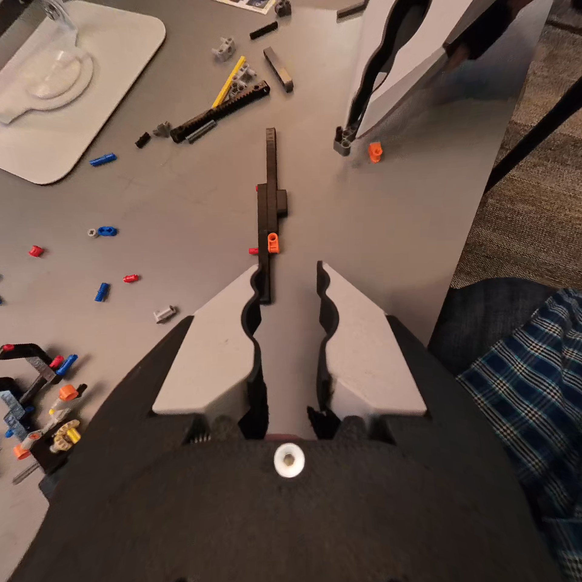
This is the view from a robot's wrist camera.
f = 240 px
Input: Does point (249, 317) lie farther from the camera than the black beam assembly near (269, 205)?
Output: No
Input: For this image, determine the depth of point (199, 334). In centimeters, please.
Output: Approximately 8.4 centimeters
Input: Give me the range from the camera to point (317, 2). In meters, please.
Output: Approximately 0.256 meters
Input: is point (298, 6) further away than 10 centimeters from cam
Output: Yes
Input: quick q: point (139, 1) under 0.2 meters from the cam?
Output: No
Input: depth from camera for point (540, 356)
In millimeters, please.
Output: Approximately 171 millimeters
